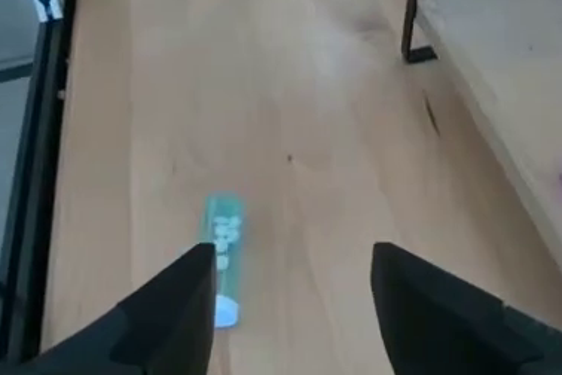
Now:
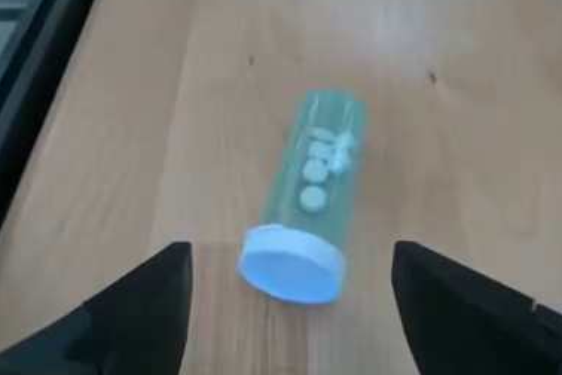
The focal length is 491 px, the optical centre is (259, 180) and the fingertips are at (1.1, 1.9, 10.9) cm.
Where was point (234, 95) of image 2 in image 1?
[168, 197]
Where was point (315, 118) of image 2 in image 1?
[215, 211]
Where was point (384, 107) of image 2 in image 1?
[260, 189]
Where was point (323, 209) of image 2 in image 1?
[226, 268]
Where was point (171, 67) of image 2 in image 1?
[124, 182]
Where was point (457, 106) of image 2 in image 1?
[307, 176]
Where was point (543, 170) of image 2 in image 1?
[359, 213]
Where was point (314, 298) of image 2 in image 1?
[225, 323]
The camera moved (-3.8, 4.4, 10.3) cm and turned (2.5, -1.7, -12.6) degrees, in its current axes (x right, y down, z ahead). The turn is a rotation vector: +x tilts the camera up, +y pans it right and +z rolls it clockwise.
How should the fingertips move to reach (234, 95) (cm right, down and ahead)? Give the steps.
Match in image 1: (168, 197)
Lens distortion: small
Corrected for the turn = (168, 197) rotated by (-2.5, 1.7, 12.6) degrees = (179, 200)
Parallax in y = 200 - 95 = 105 px
Pixels from centre = 200 - 180 = 20 px
Depth = (focal length * move down - pixels from centre * move ahead) / parallax = (491 * 4.4 - 20 * 10.3) / 105 = (2160.4 - 206) / 105 = 1954.4 / 105 = 18.6 cm
Right of the camera = (x - centre x) * depth / focal length = (234 - 259) * 18.6 / 491 = -0.9 cm
Down from the camera = (y - centre y) * depth / focal length = (95 - 180) * 18.6 / 491 = -3.2 cm
From the fingertips = (right, down, depth) - fingertips = (-0.9, -3.2, 18.6) - (1.1, 1.9, 10.9) = (-2.0, -5.1, 7.7) cm
Is that point where the fingertips would close? no
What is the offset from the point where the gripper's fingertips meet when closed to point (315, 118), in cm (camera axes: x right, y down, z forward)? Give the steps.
Match in image 1: (215, 211)
Lens distortion: small
Corrected for the turn = (215, 211) rotated by (-2.5, 1.7, 12.6) degrees = (221, 224)
Parallax in y = 224 - 118 = 106 px
Pixels from centre = 224 - 180 = 44 px
Depth = (focal length * move down - pixels from centre * move ahead) / parallax = (491 * 4.4 - 44 * 10.3) / 106 = (2160.4 - 453.2) / 106 = 1707.2 / 106 = 16.1 cm
Right of the camera = (x - centre x) * depth / focal length = (315 - 259) * 16.1 / 491 = 1.8 cm
Down from the camera = (y - centre y) * depth / focal length = (118 - 180) * 16.1 / 491 = -2.0 cm
From the fingertips = (right, down, depth) - fingertips = (1.8, -2.0, 16.1) - (1.1, 1.9, 10.9) = (0.7, -3.9, 5.2) cm
Is that point where the fingertips would close? no
